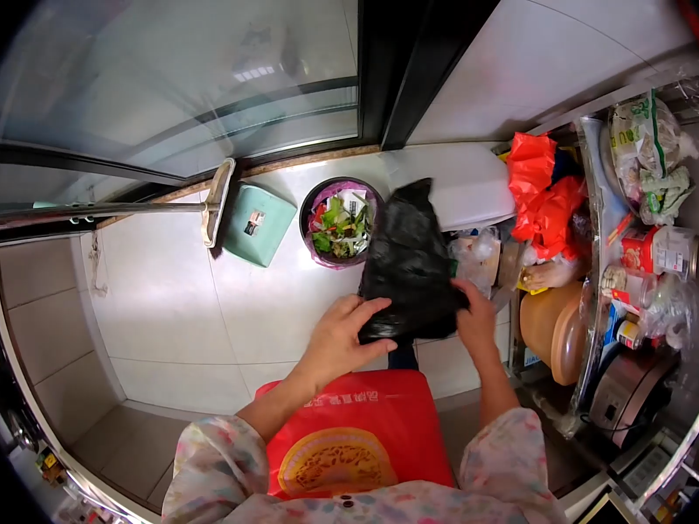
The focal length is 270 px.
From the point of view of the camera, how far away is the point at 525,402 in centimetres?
74.8

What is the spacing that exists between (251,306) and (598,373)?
1.274 metres

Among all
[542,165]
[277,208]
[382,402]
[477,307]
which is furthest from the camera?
[277,208]

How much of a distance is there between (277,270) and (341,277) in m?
0.252

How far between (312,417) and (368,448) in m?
0.126

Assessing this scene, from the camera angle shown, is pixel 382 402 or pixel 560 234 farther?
pixel 560 234

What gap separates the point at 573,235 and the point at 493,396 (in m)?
0.735

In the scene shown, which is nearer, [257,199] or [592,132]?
[592,132]

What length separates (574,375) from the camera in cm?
58.5

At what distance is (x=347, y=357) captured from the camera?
0.307 m

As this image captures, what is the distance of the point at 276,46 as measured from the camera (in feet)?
2.177

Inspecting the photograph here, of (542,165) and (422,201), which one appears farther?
(542,165)

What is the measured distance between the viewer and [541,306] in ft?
2.460

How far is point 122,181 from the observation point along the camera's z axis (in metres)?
0.694

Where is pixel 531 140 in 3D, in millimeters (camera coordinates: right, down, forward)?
(526, -351, 591)

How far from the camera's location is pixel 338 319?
1.090 feet

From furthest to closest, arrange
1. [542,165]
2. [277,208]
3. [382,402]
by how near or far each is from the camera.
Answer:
1. [277,208]
2. [542,165]
3. [382,402]

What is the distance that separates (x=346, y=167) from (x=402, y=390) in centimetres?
76.1

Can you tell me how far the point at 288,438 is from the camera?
0.423 metres

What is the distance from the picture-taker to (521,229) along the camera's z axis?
25.23 inches

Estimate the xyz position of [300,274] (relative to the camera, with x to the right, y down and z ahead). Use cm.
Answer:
(-18.8, 4.7, 102.6)

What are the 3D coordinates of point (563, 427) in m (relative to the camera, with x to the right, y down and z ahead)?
(0.672, 0.544, 0.525)

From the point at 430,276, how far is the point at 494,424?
0.273 metres
